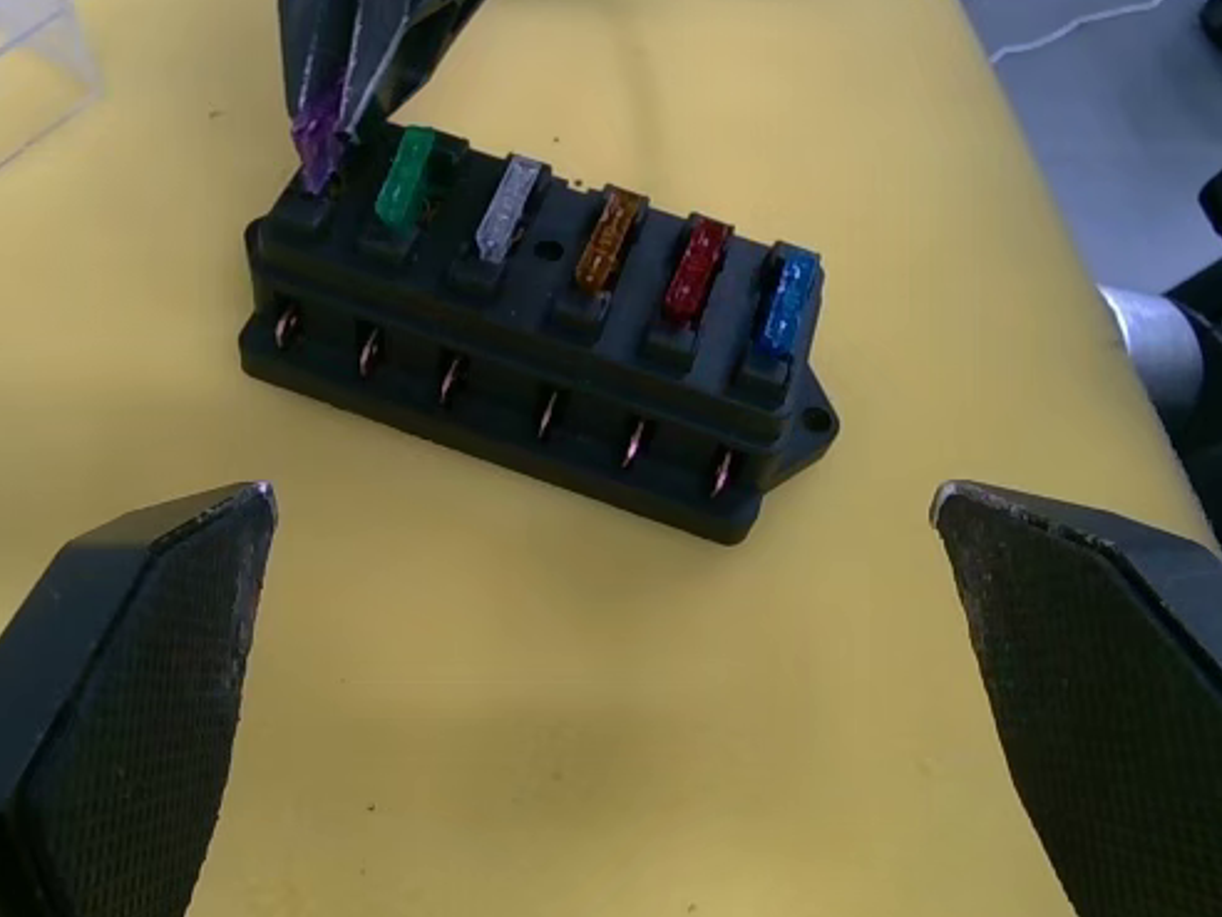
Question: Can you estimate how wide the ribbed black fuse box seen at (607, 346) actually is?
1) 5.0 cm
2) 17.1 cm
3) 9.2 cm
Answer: 1

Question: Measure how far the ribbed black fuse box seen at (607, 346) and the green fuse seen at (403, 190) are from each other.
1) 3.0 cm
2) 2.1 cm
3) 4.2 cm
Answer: 3

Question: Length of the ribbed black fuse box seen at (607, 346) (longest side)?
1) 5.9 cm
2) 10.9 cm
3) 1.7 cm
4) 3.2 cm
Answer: 2

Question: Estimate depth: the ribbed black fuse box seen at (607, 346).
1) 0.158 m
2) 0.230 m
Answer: 1

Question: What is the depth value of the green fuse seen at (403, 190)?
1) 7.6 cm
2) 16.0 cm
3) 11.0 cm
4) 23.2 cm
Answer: 2

